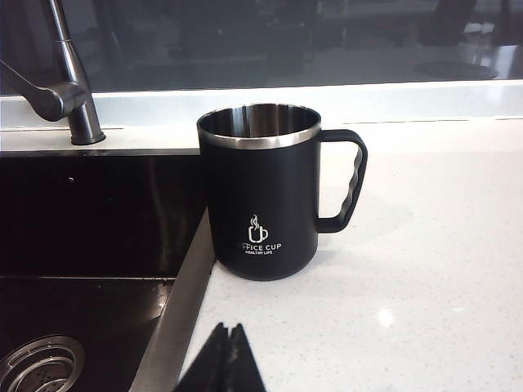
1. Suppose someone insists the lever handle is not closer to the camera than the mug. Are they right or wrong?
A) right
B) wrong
A) right
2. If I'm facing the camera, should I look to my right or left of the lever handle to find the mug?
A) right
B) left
B) left
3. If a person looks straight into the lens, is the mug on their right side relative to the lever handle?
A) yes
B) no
B) no
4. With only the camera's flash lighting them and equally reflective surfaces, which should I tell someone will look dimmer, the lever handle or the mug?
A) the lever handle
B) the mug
A) the lever handle
